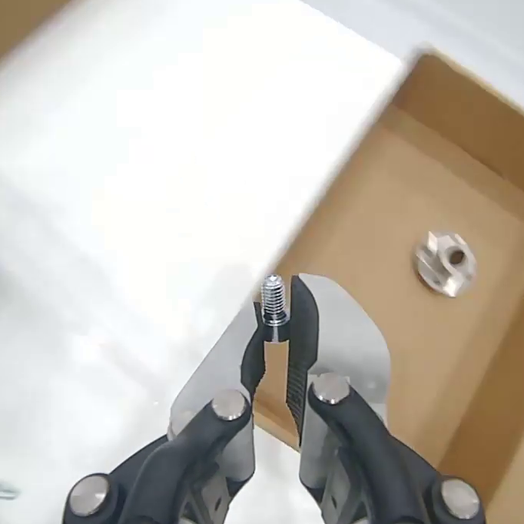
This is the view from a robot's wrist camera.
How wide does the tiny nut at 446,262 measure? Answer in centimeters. 5 cm
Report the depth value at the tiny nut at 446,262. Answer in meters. 0.31 m
